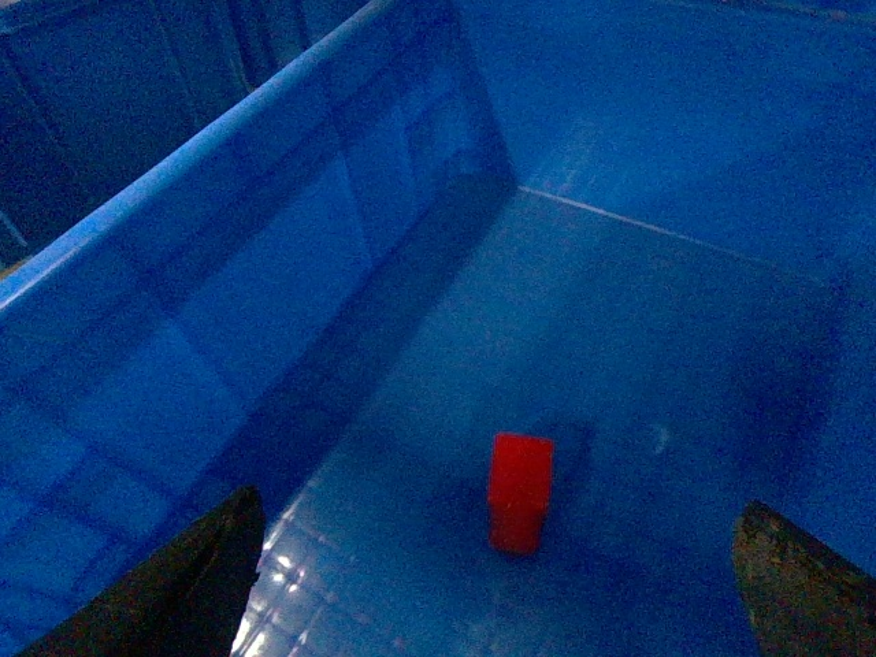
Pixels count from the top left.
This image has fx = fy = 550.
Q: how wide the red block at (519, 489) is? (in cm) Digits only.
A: 2.8
